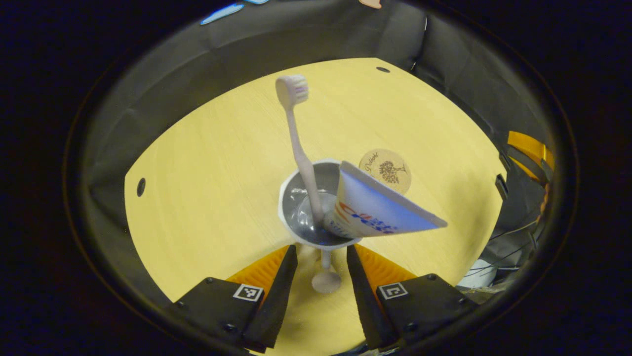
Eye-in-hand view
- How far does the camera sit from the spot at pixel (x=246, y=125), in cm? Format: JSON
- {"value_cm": 30.4}
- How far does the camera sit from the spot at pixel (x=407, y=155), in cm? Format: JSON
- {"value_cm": 27.6}
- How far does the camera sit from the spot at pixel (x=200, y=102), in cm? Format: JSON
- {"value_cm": 35.4}
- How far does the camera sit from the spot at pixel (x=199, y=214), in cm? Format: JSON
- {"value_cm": 22.9}
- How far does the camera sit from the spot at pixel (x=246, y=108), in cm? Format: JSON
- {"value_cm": 32.7}
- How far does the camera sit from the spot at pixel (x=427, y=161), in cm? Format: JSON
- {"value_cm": 27.1}
